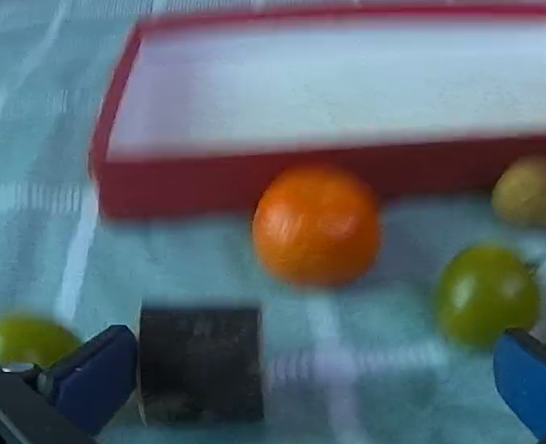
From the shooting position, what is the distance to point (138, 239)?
0.773 feet

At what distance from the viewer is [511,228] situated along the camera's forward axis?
9.04 inches

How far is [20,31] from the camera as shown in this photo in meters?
0.480

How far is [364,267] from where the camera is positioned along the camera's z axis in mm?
200

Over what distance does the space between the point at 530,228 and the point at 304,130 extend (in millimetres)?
126

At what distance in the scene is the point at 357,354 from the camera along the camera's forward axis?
183 mm

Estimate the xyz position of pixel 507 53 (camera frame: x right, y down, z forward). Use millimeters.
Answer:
(160, -116, 383)

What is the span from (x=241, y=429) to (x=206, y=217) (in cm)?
10.1

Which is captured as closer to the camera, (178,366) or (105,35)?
(178,366)

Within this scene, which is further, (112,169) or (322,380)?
(112,169)

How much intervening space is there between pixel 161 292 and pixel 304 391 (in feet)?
0.219

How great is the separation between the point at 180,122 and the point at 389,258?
146 mm

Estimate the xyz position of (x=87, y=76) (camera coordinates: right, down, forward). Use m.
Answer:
(-0.124, -0.095, 0.380)

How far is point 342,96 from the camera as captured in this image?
331 mm

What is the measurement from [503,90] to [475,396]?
22.8cm

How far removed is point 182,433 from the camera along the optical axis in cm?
16.0

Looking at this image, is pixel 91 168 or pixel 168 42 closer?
pixel 91 168

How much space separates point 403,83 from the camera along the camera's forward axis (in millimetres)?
345

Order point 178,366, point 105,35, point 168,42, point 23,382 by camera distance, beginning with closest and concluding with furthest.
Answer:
point 23,382, point 178,366, point 168,42, point 105,35

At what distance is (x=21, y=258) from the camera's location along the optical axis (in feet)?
0.747

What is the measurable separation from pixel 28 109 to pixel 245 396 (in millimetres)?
264

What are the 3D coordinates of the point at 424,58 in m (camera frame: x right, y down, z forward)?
(0.098, -0.106, 0.373)

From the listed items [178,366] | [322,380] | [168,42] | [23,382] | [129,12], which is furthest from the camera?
[129,12]
